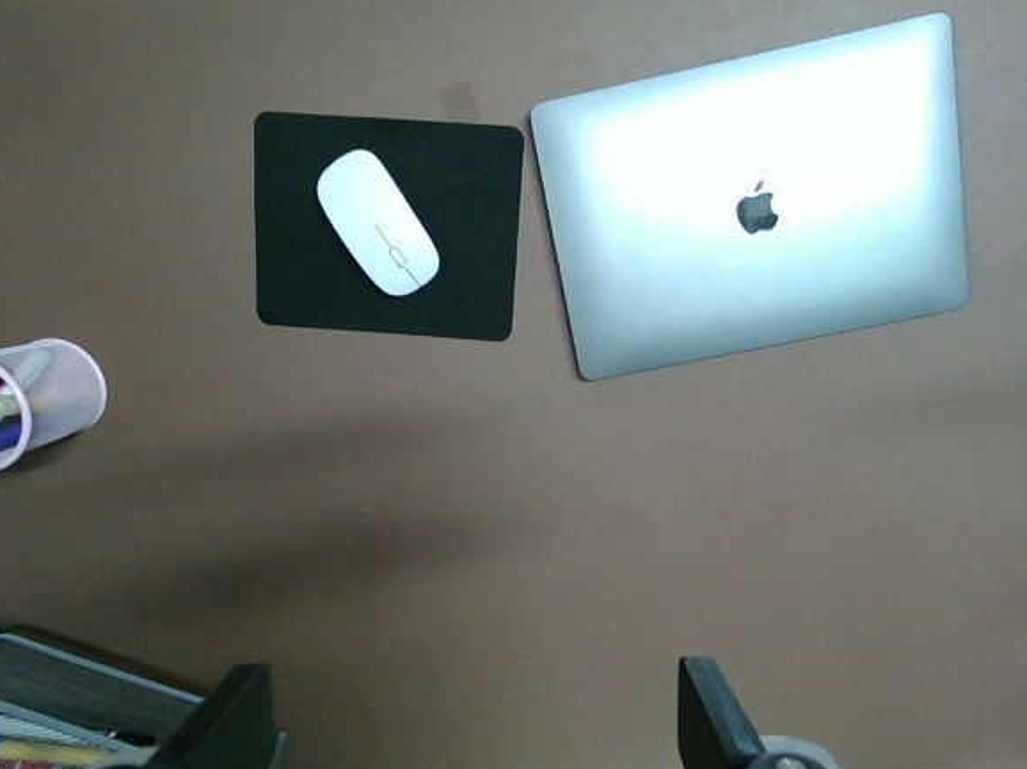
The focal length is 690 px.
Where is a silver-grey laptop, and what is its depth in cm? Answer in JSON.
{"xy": [763, 199], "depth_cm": 51.2}
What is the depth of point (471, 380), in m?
0.56
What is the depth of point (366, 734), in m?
0.64
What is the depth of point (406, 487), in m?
0.58
